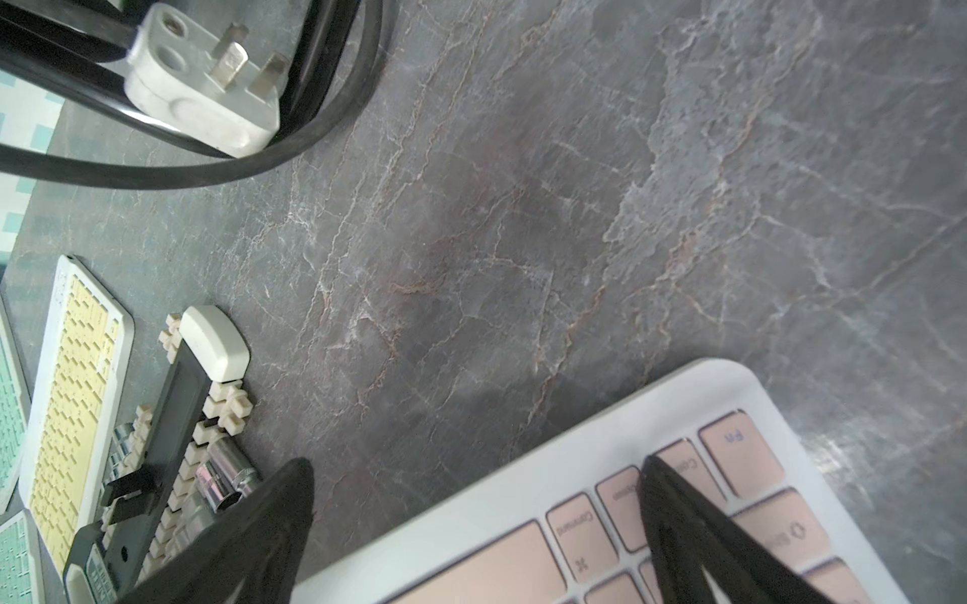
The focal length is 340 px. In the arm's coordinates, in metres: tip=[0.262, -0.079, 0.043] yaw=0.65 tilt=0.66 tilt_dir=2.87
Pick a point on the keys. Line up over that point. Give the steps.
Keys: at (471, 564)
Where the gripper would land: (521, 438)
Error right in the image ≈ -0.005 m
Error up in the image ≈ -0.025 m
Image right, in the arm's axes = (cos(yaw), sin(yaw)) = (cos(0.65), sin(0.65)) = (0.796, 0.605)
Image up, in the arm's axes = (-sin(yaw), cos(yaw)) = (-0.605, 0.796)
Move = error right · image right + error up · image up = -0.005 · (0.796, 0.605) + (-0.025) · (-0.605, 0.796) = (0.011, -0.023) m
New position = tip + move = (0.262, -0.079) + (0.011, -0.023) = (0.273, -0.102) m
Distance to move = √(0.011² + (-0.023)²) = 0.025 m
Lined up before the move (within 0.02 m)? 0.025 ≥ 0.02, so no
